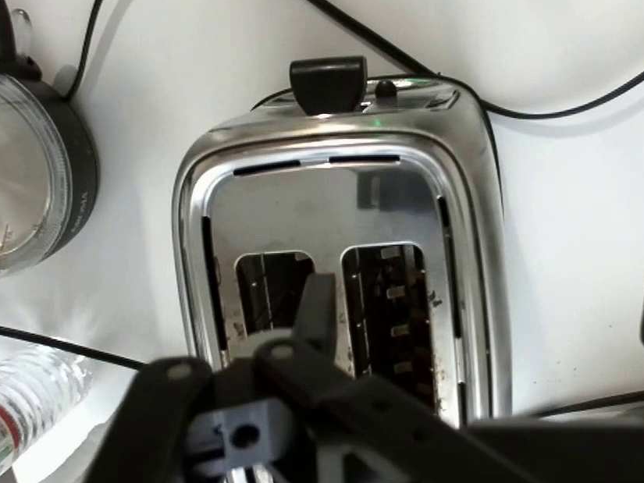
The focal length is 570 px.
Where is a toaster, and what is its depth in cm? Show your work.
Location: (339, 183)
Endpoints: (175, 254), (501, 236)
Size in the image = √((501 − 175)² + (254 − 236)²) = 326 px
Real size ≈ 15.0 cm
Distance from the camera = focal length × real size ÷ size in the image = 570 × 15.0 ÷ 326 = 26.2 cm
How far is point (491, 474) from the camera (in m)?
0.074
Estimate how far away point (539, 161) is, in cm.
41.0
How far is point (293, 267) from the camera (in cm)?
28.1
